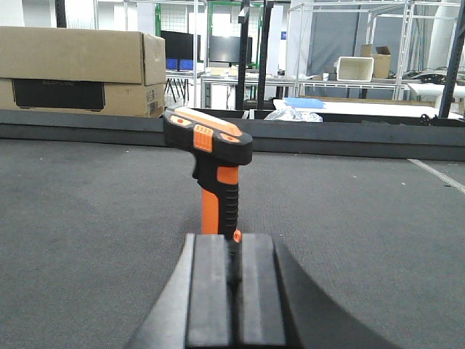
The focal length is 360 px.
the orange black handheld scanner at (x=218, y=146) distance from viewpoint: 15 in.
